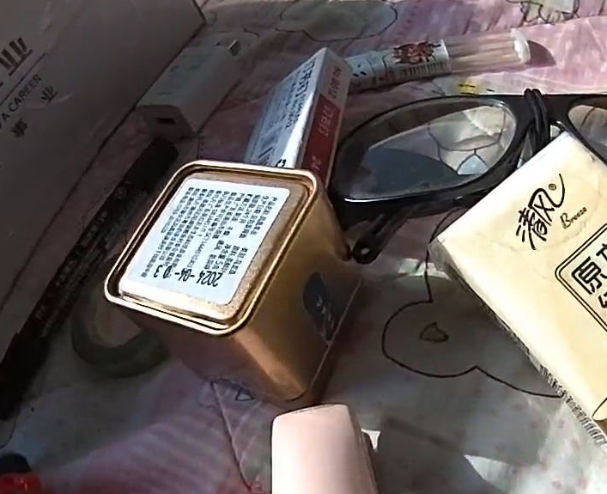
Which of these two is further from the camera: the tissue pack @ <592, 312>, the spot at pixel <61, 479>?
the spot at pixel <61, 479>
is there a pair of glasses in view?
Yes, black-framed ones
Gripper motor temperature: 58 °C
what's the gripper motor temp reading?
58 °C
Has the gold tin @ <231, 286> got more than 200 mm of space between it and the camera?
no
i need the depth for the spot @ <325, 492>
100 mm
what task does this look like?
Maybe picking or sorting small household items
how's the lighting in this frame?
Strong, uneven light with bright patches and dark shadows.
